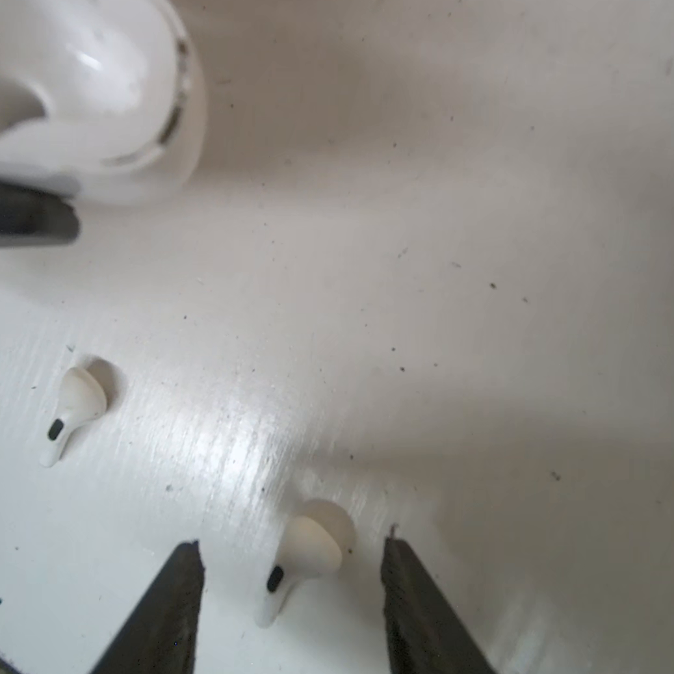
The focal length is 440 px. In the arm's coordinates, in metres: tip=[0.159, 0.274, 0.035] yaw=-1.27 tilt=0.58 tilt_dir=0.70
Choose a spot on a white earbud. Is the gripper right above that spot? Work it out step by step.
White earbud: at (316, 541)
Spot straight below the gripper: (311, 522)
Offset right in the picture ≈ 0.001 m
Offset up in the picture ≈ -0.004 m
Picture right, in the arm's axes = (cos(yaw), sin(yaw)) = (cos(-1.27), sin(-1.27)) = (0.296, -0.955)
Picture up, in the arm's axes = (-sin(yaw), cos(yaw)) = (0.955, 0.296)
Move = offset right * picture right + offset up * picture up = 0.001 * (0.296, -0.955) + (-0.004) * (0.955, 0.296) = (-0.004, -0.002) m
New position = tip + move = (0.159, 0.274) + (-0.004, -0.002) = (0.155, 0.272) m
Distance to move = sqrt((-0.004)^2 + (-0.002)^2) = 0.004 m
Lined up (within 0.02 m)? 0.004 < 0.02, so yes
